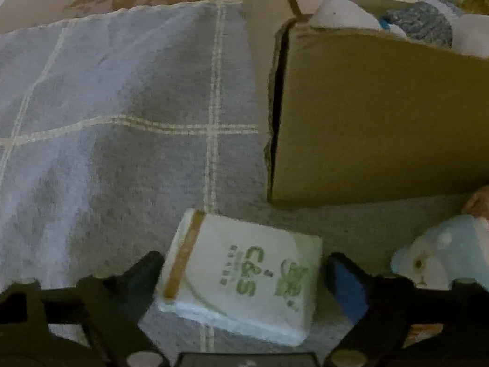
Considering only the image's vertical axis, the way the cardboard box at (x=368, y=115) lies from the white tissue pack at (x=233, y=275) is up.
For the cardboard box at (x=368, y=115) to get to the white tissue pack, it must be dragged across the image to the left.
